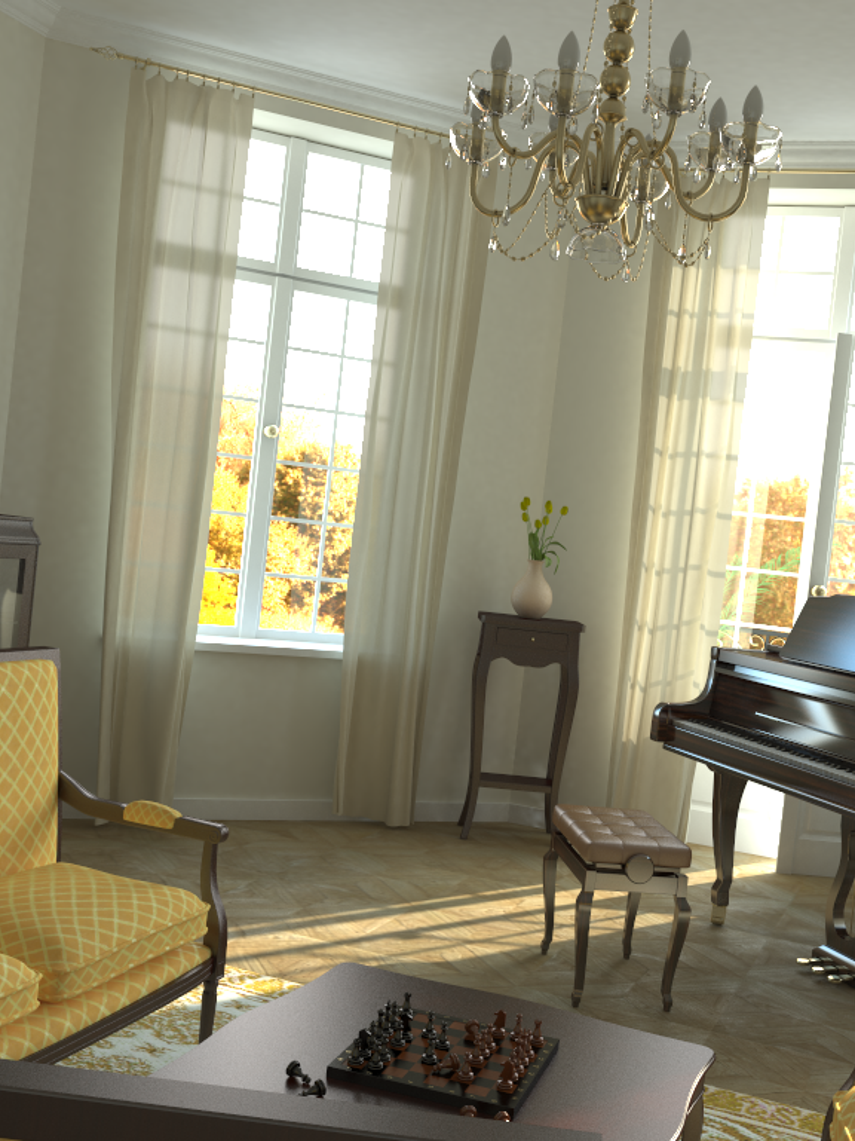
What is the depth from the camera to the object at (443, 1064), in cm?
255.6
